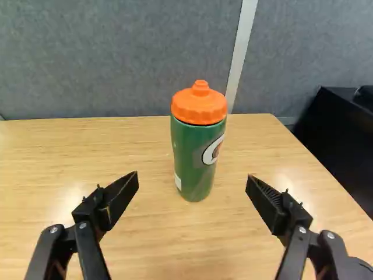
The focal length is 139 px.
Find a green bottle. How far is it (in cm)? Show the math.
Location: (189, 143)
Edge pixels: (171, 140), (222, 141)
Size in the image = √((222 − 171)² + (141 − 140)²) = 51 px
Actual size ≈ 7.1 cm
Distance from the camera = focal length × actual size / size in the image = 139 × 7.1 / 51 = 19.4 cm
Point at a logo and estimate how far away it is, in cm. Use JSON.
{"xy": [212, 151], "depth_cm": 19.2}
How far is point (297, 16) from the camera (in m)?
0.38
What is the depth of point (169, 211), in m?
0.27
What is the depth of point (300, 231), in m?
0.10
